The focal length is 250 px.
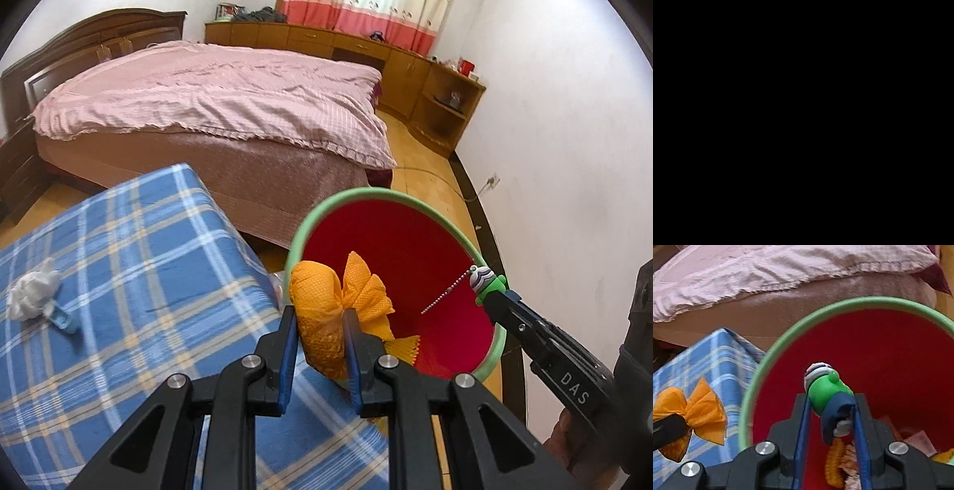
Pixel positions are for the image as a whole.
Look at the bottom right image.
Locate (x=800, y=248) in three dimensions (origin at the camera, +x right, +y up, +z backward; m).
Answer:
(-0.017, 0.371, -0.724)

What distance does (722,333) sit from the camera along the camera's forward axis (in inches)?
18.11

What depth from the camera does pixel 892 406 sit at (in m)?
0.374

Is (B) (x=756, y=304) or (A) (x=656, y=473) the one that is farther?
(B) (x=756, y=304)

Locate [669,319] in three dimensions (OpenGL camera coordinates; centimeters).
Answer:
(-77.6, 24.8, -126.9)

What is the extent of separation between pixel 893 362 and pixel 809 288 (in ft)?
1.465

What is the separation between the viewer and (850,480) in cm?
34.9

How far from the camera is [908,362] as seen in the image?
0.293 meters

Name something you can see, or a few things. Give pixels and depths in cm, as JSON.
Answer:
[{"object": "crumpled orange wrapper", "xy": [694, 413], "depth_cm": 17.1}, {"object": "blue plaid worktop", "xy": [706, 365], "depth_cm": 39.7}, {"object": "small green figure toy", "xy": [827, 387], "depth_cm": 12.2}, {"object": "red bin", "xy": [913, 360], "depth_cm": 28.5}]

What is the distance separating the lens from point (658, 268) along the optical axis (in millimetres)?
1848

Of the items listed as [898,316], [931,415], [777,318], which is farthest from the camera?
[777,318]

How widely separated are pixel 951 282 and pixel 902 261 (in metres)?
0.805

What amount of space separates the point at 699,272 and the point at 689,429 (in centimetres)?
129.4

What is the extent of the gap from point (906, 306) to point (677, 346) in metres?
1.636

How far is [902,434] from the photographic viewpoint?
380 millimetres

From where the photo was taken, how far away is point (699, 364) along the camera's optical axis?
410mm

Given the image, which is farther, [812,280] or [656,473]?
[812,280]

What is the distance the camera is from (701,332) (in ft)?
3.872
